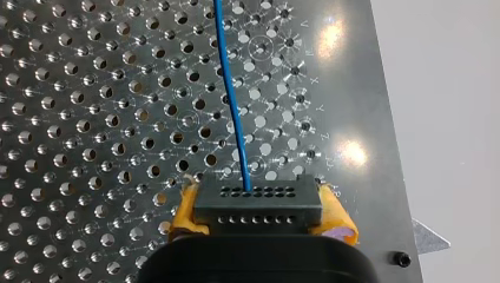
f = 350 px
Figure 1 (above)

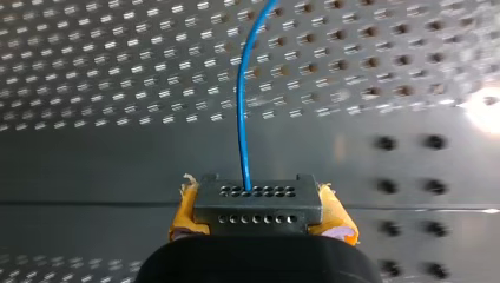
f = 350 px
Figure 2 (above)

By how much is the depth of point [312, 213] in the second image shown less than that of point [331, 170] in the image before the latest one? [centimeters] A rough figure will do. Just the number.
13

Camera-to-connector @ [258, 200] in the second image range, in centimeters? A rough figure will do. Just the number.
12

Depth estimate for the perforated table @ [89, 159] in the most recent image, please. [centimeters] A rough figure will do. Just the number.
30

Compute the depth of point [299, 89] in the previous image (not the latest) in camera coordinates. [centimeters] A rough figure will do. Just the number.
25

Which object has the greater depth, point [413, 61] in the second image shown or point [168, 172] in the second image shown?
point [168, 172] in the second image shown

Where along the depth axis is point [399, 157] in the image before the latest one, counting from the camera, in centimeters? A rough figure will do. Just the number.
25

